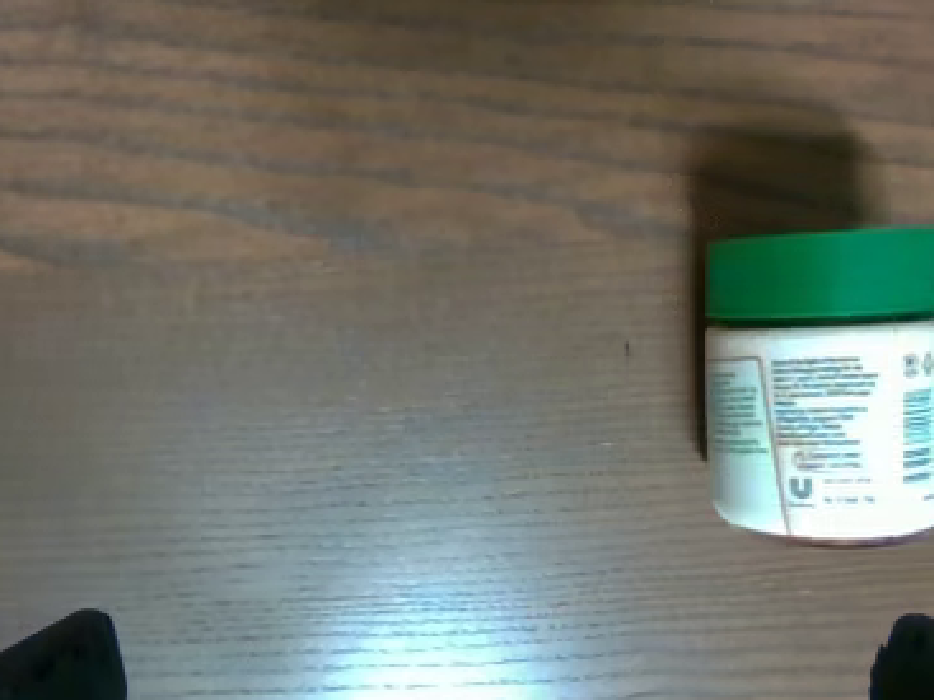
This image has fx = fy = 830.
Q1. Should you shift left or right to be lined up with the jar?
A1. right

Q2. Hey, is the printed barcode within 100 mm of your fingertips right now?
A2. no

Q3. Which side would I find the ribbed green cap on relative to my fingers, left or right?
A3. right

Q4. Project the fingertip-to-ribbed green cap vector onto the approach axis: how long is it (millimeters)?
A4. 127 mm

